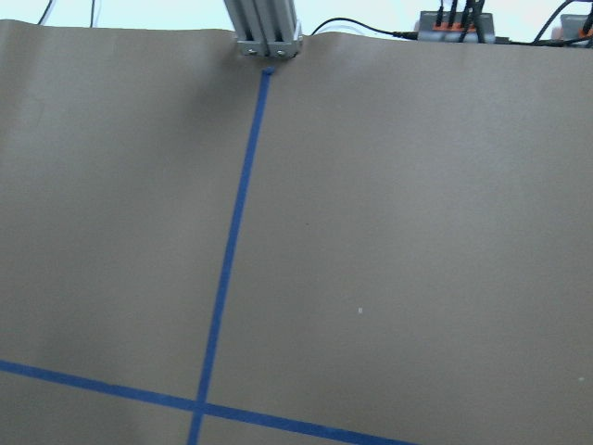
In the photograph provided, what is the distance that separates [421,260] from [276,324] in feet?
0.49

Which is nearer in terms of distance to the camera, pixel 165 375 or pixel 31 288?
pixel 165 375

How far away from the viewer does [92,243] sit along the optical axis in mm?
453

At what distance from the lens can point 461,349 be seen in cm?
38.4

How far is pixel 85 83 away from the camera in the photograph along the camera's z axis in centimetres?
50.3

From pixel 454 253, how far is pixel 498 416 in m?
0.14

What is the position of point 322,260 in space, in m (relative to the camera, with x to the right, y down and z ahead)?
(0.026, 0.038, 0.419)

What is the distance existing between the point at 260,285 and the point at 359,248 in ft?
0.34

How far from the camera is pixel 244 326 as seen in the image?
0.41 m

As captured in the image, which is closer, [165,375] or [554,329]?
[554,329]

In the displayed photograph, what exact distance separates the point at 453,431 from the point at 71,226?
0.43 meters

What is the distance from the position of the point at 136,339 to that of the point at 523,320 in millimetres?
365

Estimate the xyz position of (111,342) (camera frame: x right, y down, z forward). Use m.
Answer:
(-0.184, 0.121, 0.425)

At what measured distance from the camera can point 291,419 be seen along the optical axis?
388 millimetres

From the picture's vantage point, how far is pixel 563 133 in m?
0.42

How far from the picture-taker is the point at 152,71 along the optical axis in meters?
0.49

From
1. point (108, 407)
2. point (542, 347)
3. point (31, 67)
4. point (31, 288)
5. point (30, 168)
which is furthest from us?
point (31, 67)

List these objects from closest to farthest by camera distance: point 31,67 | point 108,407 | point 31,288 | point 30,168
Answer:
point 108,407 → point 31,288 → point 30,168 → point 31,67

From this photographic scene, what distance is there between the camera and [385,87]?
17.86 inches

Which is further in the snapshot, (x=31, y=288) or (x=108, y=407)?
(x=31, y=288)

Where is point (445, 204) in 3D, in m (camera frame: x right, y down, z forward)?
(0.145, -0.016, 0.417)

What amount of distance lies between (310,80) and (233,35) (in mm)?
107

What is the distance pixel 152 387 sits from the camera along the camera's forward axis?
1.343 feet
